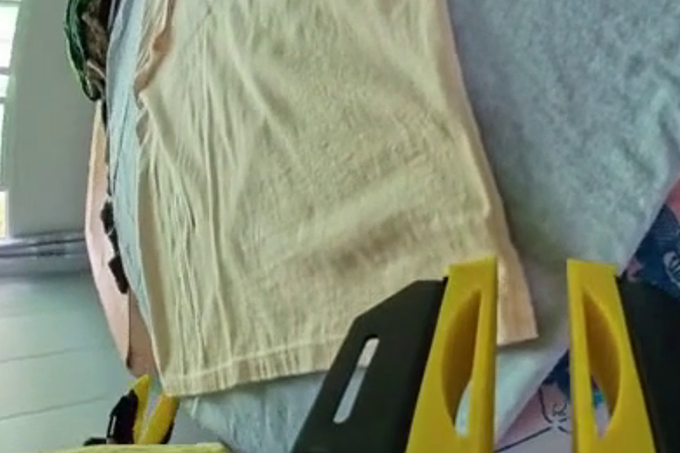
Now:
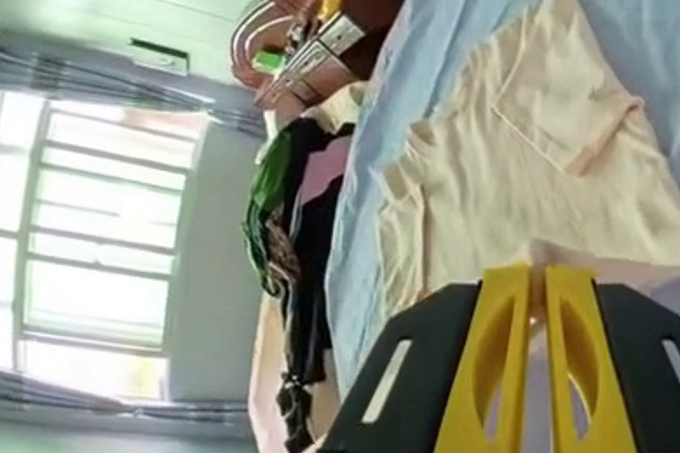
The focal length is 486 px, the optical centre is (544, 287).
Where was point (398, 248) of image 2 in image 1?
out of view
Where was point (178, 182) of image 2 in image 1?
out of view
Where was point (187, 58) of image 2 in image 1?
out of view
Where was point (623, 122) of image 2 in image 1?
out of view
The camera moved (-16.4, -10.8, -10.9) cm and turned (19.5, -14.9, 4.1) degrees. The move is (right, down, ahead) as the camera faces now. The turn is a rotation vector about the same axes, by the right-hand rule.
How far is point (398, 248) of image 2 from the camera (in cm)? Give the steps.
In image 1: out of view, so can't triangulate
Depth ≈ 84.8 cm
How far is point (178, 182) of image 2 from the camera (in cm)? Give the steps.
In image 1: out of view, so can't triangulate
Depth ≈ 293.3 cm
